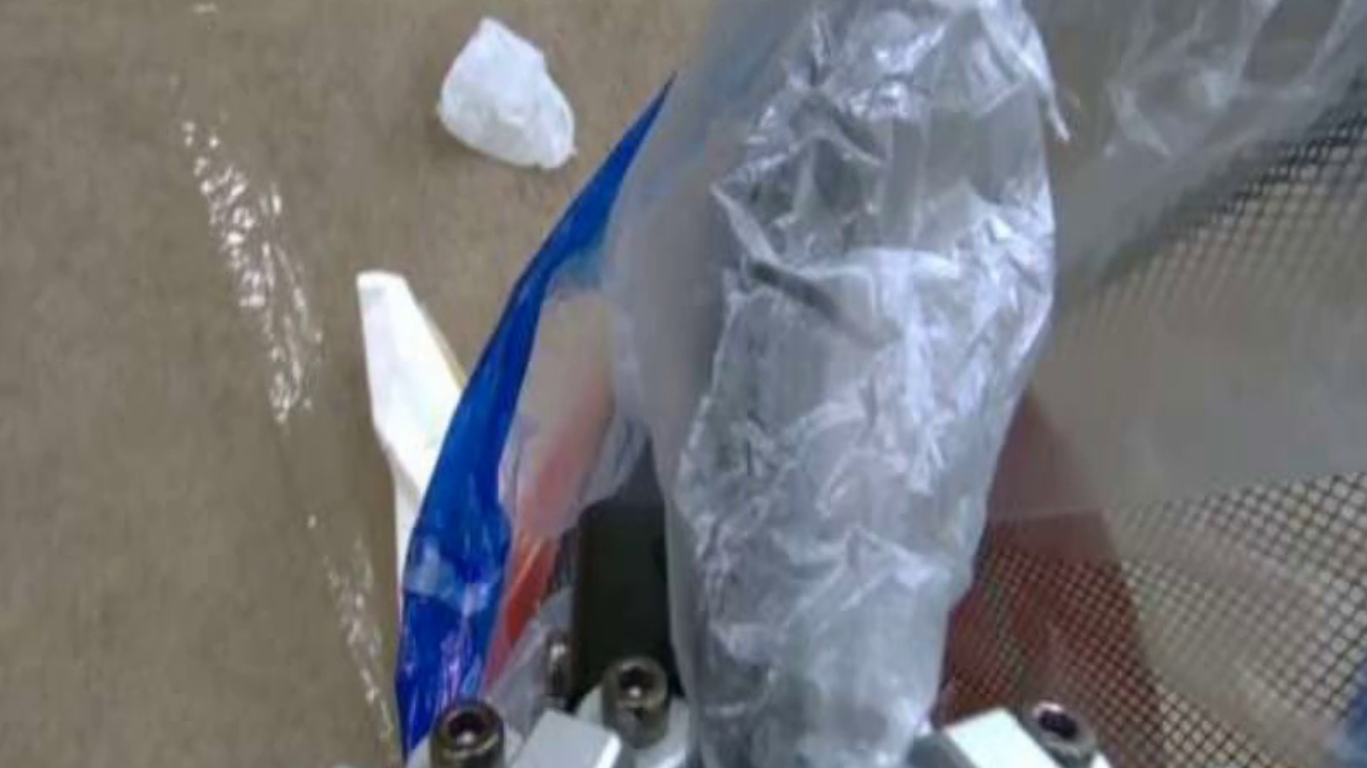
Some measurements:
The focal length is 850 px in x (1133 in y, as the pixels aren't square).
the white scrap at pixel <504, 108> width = 10 centimeters
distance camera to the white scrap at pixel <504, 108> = 59 centimeters
